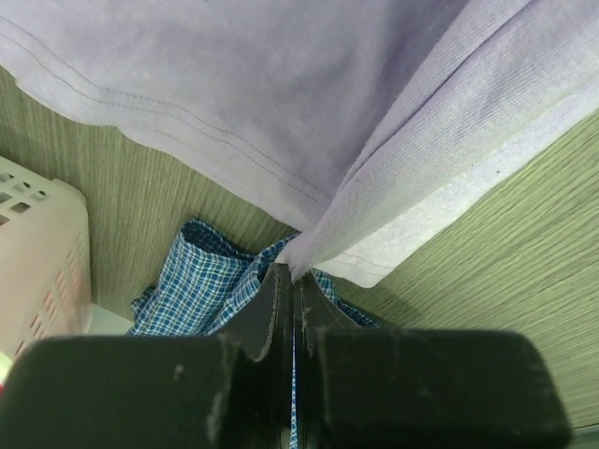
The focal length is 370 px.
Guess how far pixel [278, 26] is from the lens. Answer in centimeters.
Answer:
About 13.2 cm.
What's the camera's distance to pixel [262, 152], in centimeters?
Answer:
Close to 17.1 cm.
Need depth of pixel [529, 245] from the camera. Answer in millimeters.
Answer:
Somewhere near 167 mm.
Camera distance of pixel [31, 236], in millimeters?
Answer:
188 mm, roughly.
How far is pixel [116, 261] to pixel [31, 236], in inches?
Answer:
That's roughly 3.5 in.
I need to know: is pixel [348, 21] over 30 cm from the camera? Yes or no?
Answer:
No
